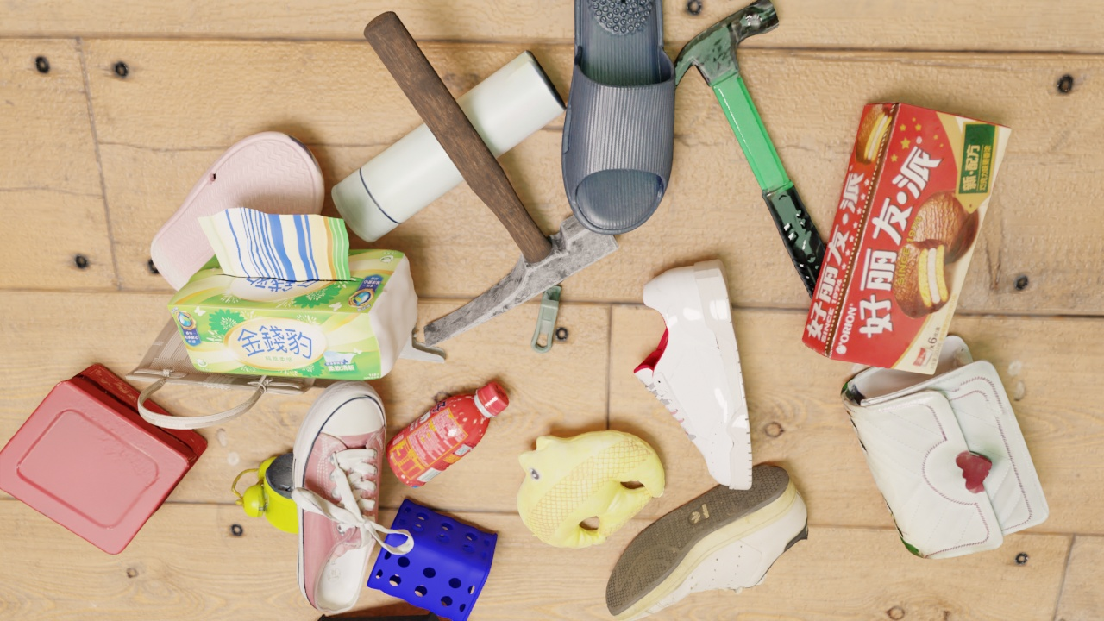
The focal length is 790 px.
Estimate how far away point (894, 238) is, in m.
0.705
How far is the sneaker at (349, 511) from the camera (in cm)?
78.2
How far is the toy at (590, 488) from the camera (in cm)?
84.6
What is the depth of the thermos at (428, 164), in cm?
74.2
